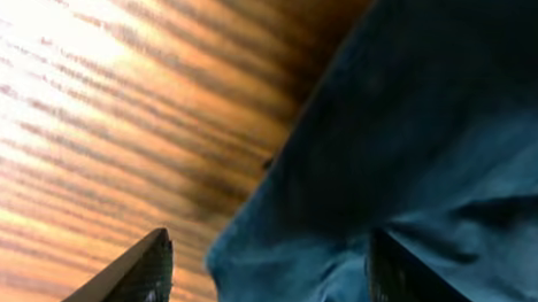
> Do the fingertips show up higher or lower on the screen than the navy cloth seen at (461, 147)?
lower
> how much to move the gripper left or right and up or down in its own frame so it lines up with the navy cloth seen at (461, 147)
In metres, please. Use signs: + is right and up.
+0.048, +0.025
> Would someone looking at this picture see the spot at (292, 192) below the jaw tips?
no
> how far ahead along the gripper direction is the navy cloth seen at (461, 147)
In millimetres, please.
9
